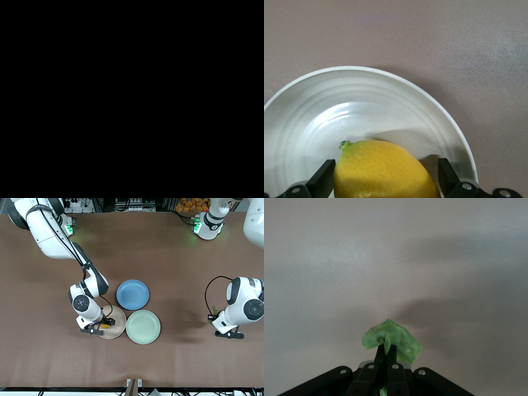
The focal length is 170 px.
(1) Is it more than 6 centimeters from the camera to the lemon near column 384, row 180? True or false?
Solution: true
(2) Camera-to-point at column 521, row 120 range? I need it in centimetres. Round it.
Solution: I'd say 14 centimeters.
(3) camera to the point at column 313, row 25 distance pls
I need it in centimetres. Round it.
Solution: Close to 16 centimeters.
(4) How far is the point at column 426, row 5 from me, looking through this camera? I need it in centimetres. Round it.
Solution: Somewhere near 14 centimeters.
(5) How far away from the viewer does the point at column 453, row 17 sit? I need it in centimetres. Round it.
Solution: Roughly 14 centimeters from the viewpoint.
